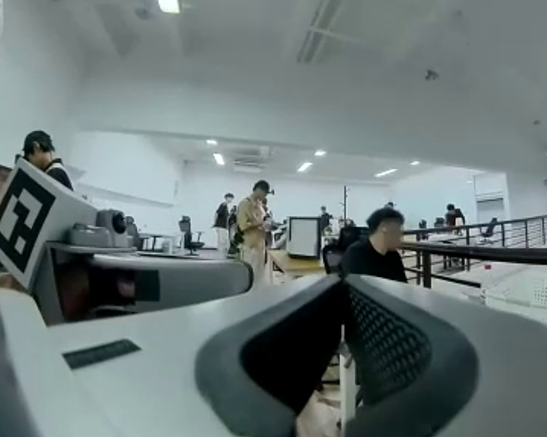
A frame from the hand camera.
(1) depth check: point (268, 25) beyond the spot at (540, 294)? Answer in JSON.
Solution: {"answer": true}
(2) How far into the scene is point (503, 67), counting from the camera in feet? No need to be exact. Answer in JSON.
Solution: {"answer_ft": 6}
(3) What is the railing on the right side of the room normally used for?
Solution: It is normally used to keep people from falling over an edge.
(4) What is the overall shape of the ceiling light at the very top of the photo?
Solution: It is roughly rectangular.
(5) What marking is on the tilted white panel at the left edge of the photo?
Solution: A black-and-white square marker pattern
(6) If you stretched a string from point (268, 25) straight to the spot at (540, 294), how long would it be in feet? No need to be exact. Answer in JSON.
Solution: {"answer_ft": 11}
